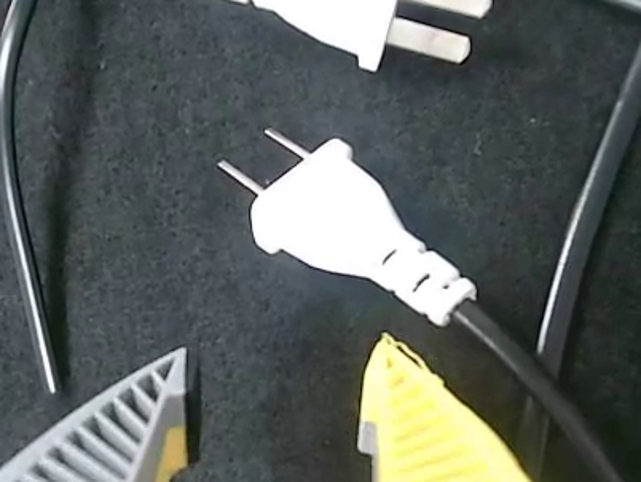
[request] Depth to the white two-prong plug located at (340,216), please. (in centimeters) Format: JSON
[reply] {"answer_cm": 12.8}
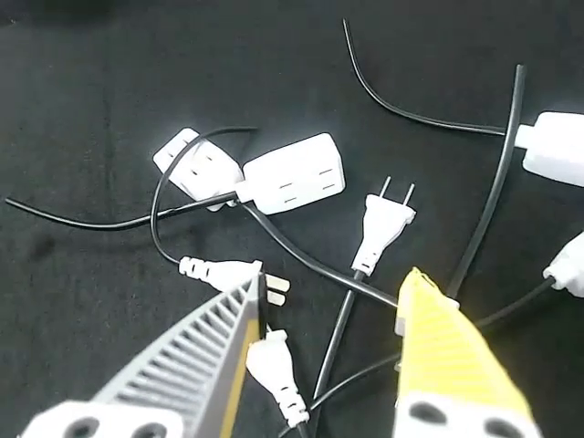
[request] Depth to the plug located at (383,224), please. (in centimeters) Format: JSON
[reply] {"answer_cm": 20.7}
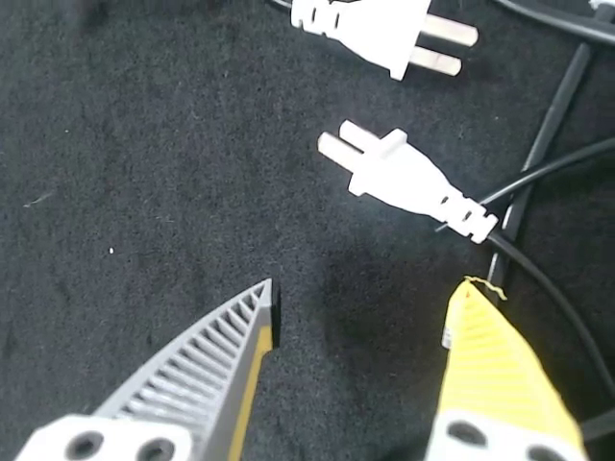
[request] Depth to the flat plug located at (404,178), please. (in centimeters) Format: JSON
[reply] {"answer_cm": 12.1}
